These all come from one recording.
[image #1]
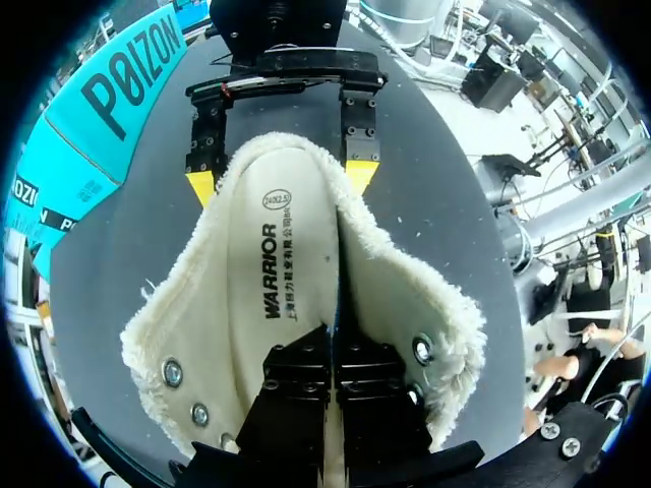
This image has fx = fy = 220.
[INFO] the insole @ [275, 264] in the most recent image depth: 109 mm
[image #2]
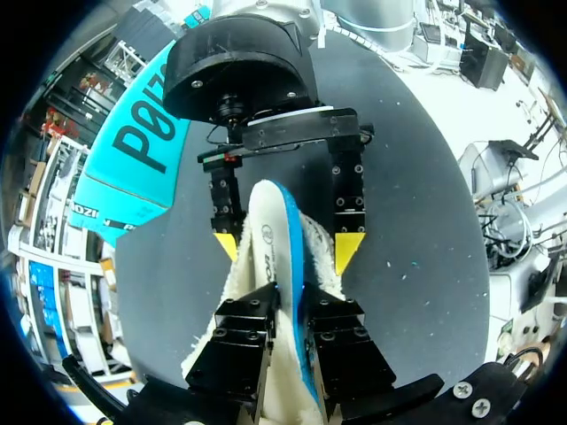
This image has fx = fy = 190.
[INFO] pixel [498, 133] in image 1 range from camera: 1250 mm
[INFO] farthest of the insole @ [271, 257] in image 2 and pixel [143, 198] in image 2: pixel [143, 198] in image 2
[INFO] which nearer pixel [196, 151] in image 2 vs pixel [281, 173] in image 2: pixel [281, 173] in image 2
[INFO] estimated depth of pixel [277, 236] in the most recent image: 108 mm
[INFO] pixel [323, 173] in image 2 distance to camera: 177 mm
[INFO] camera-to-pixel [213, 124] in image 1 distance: 103 mm
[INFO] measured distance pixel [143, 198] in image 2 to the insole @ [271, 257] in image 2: 212 mm
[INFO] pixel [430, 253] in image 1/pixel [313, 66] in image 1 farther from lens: pixel [430, 253] in image 1
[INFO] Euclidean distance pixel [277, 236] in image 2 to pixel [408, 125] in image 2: 184 mm
